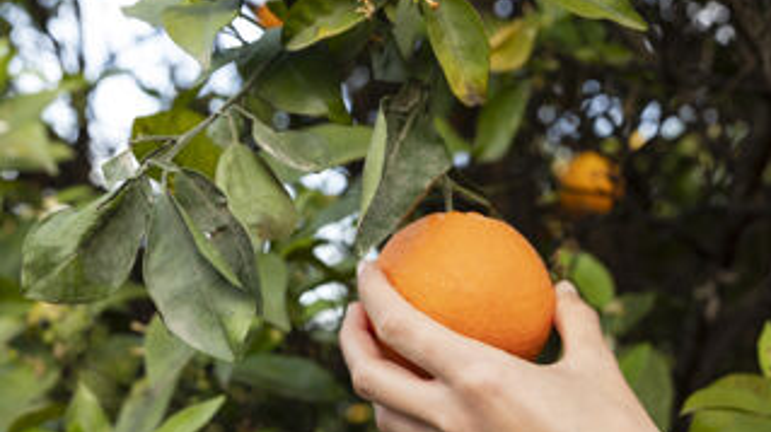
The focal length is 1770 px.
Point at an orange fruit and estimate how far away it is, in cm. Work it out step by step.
Position in the image: (474, 278)
Edges: (392, 235), (552, 324)
Size in pixels = sqrt((552 - 392)^2 + (324 - 235)^2) = 183 px
Physical size: about 7.3 cm
Distance from the camera = focal length * physical size / size in pixels = 1770 * 7.3 / 183 = 70.6 cm
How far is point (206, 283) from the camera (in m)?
0.708
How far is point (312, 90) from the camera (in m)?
0.763
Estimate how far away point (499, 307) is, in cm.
70.3
